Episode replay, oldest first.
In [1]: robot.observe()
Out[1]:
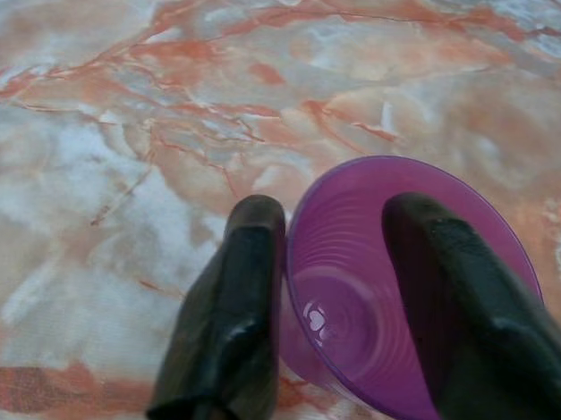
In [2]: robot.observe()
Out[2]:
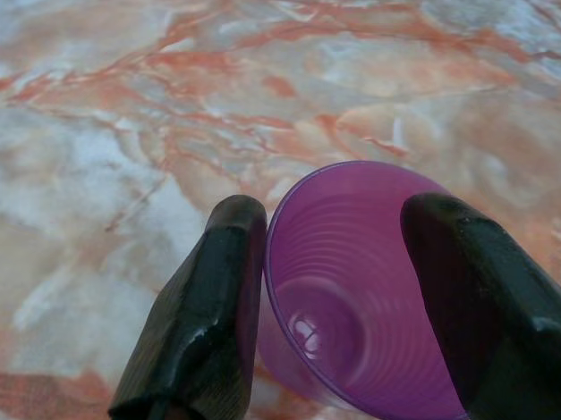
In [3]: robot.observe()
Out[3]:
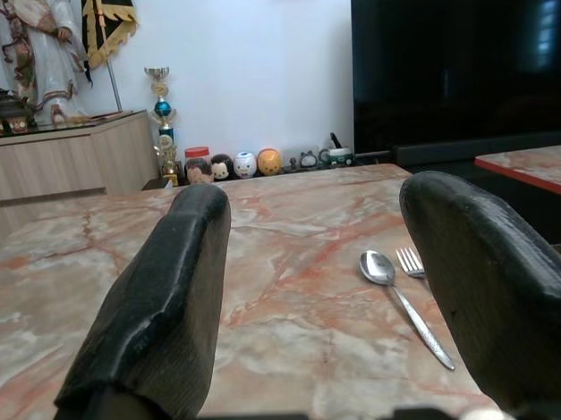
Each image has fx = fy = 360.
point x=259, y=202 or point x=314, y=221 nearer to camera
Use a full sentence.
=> Between point x=259, y=202 and point x=314, y=221, the one more in the foreground is point x=314, y=221.
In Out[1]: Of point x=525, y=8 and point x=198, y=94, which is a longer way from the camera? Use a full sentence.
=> Out of point x=525, y=8 and point x=198, y=94, the one further from the camera is point x=525, y=8.
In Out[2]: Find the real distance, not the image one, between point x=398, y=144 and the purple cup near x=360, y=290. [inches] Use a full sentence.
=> In the real scene, point x=398, y=144 and the purple cup near x=360, y=290 are separated by 5.2 inches, point to point.
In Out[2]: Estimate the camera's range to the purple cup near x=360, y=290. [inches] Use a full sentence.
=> The purple cup near x=360, y=290 is at a depth of 6.4 inches.
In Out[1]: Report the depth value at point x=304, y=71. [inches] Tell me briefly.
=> Along the camera's viewing axis, point x=304, y=71 is 10.5 inches out.
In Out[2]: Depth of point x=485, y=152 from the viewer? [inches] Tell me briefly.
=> Along the camera's viewing axis, point x=485, y=152 is 10.6 inches out.
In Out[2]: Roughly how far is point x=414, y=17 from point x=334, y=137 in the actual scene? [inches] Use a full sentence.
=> Point x=334, y=137 lies at a distance from point x=414, y=17 of about 8.6 inches.
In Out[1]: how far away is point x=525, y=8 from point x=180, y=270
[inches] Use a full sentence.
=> The actual distance between point x=180, y=270 and point x=525, y=8 is close to 18.2 inches.
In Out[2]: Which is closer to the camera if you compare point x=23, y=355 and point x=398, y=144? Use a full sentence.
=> In the depth comparison of point x=23, y=355 and point x=398, y=144, the closer one is point x=23, y=355.
